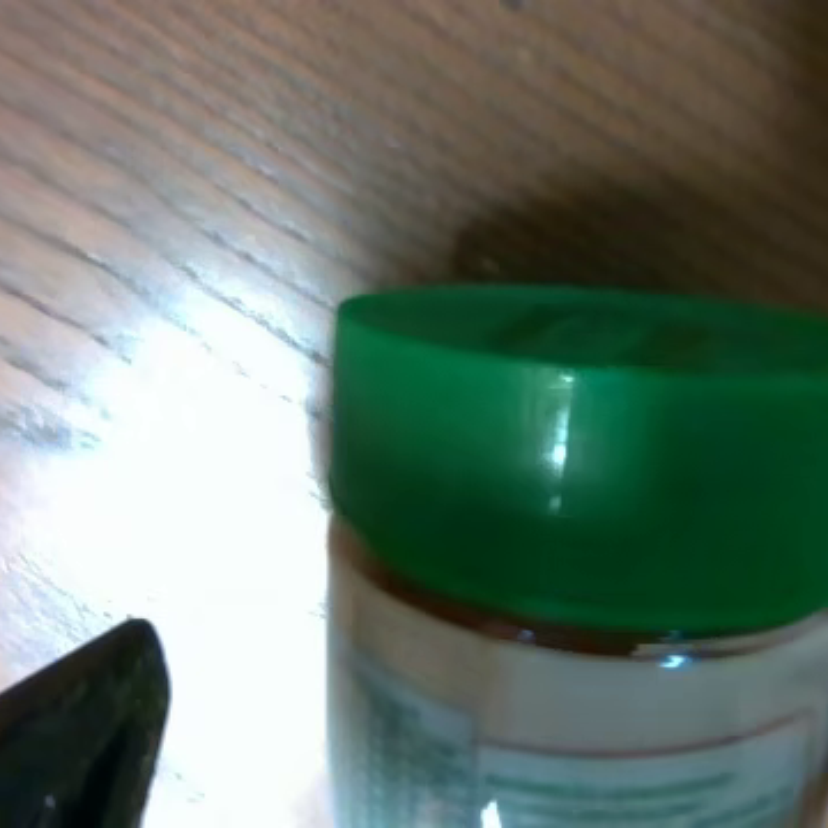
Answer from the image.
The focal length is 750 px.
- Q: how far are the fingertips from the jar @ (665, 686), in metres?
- approx. 0.024m
